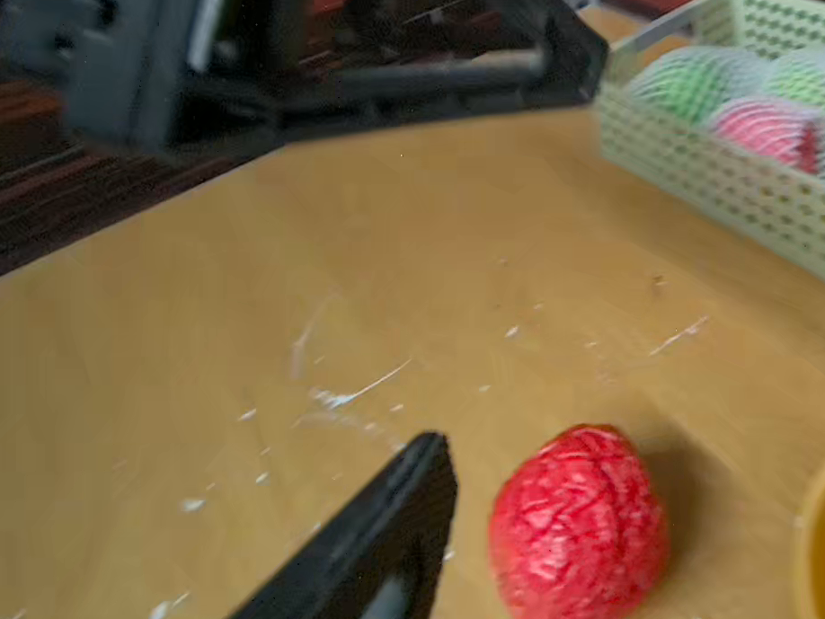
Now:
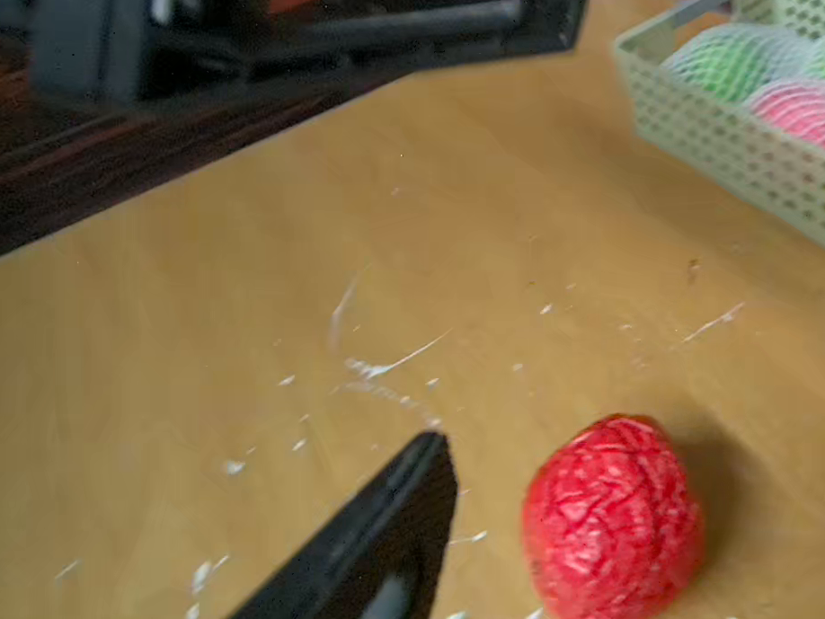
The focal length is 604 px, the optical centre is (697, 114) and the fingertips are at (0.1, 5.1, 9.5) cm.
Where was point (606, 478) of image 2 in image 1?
[570, 485]
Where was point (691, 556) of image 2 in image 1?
[655, 557]
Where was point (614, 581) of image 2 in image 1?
[579, 585]
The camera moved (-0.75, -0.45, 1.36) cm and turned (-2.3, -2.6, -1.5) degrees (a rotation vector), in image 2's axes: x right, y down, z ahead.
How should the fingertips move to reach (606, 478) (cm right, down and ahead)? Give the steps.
In image 1: (570, 485)
Lens distortion: small
Without the rotation = (570, 485) rotated by (2.3, 2.6, 1.5) degrees = (592, 446)
Disparity in y = 446 - 478 = -32 px
Pixels from centre = 446 - 114 = 332 px
Depth = (focal length * move down - pixels from centre * move ahead) / disparity = (604 * (-0.45) - 332 * 1.36) / (-32) = (-271.8 - 451.52) / (-32) = -723.32 / (-32) = 22.6 cm
Right of the camera ≈ -3.5 cm
Down from the camera ≈ 12.8 cm
Offset = (right, down, depth) - fingertips = (-3.5, 12.8, 22.6) - (0.1, 5.1, 9.5) = (-3.6, 7.7, 13.1) cm
Between the fingers? no
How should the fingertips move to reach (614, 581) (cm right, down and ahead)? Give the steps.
In image 1: (579, 585)
Lens distortion: small
Without the rotation = (579, 585) rotated by (2.3, 2.6, 1.5) degrees = (599, 541)
Disparity in y = 541 - 581 = -40 px
Pixels from centre = 541 - 114 = 427 px
Depth = (focal length * move down - pixels from centre * move ahead) / disparity = (604 * (-0.45) - 427 * 1.36) / (-40) = (-271.8 - 580.72) / (-40) = -852.52 / (-40) = 21.3 cm
Right of the camera ≈ -3.0 cm
Down from the camera ≈ 15.4 cm
Offset = (right, down, depth) - fingertips = (-3.0, 15.4, 21.3) - (0.1, 5.1, 9.5) = (-3.1, 10.3, 11.8) cm
Between the fingers? no
